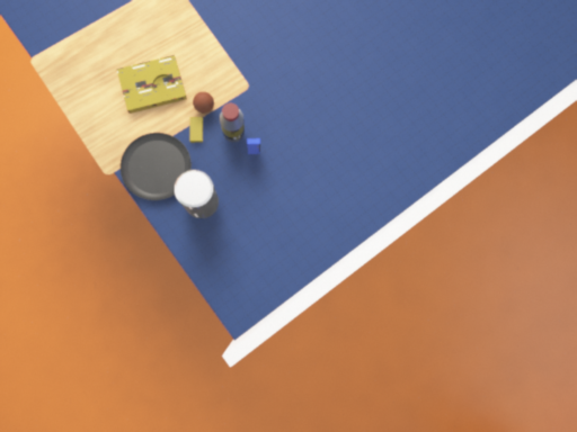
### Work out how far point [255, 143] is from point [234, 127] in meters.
0.047

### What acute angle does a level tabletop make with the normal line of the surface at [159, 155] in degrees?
90

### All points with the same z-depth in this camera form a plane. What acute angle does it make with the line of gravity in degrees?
79

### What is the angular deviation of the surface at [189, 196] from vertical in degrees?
90

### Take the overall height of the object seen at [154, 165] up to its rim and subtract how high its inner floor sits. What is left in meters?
0.009

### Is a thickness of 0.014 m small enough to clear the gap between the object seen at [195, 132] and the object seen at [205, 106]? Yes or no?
No

